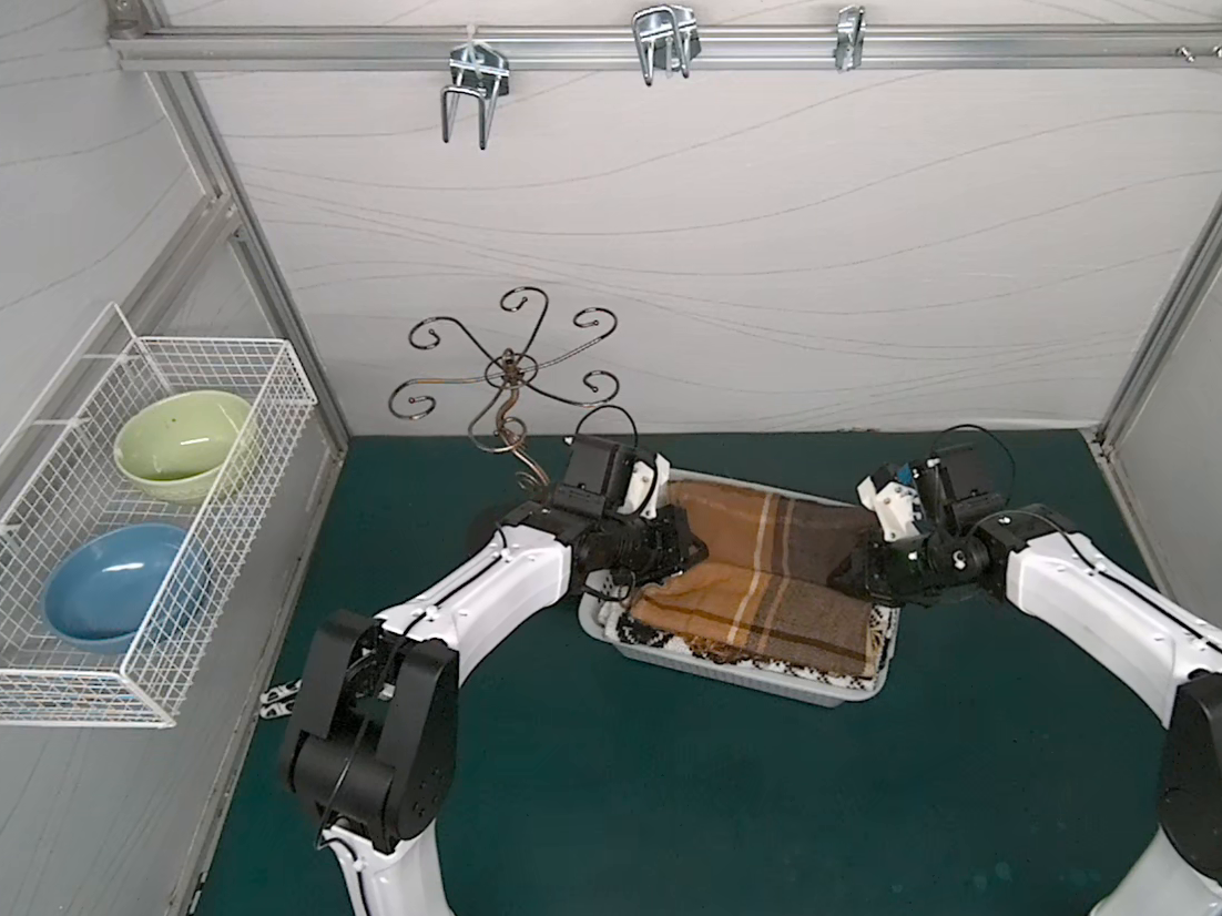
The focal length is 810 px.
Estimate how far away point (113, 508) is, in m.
0.731
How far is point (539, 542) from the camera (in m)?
0.661
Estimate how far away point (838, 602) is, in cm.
85.6
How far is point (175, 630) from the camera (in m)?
0.604
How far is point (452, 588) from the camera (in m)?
0.574
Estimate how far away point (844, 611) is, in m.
0.844
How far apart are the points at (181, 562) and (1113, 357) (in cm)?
116.5
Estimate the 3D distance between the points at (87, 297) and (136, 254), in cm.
9.1
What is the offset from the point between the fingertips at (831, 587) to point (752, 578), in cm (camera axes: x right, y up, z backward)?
-8.9, 1.2, 2.5
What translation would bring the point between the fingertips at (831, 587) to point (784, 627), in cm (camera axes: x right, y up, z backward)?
-5.9, -3.4, 7.1
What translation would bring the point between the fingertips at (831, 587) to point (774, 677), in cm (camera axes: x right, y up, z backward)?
-6.7, -9.1, 4.3
